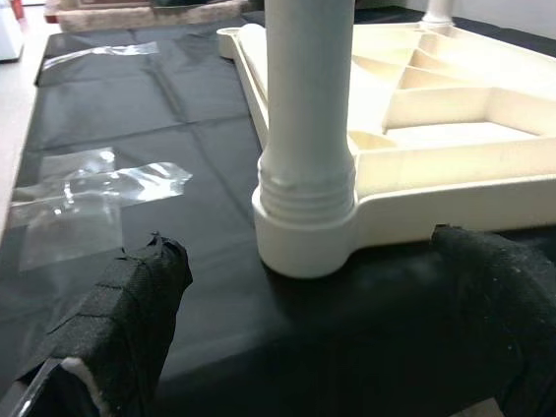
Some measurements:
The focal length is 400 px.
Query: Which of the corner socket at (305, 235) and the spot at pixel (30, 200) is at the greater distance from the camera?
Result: spot at pixel (30, 200)
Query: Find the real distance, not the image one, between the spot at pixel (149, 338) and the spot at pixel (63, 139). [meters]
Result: 0.352
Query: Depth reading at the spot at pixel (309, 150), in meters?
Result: 0.189
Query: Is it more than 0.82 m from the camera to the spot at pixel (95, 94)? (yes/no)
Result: No
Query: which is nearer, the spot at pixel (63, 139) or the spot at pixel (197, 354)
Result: spot at pixel (197, 354)
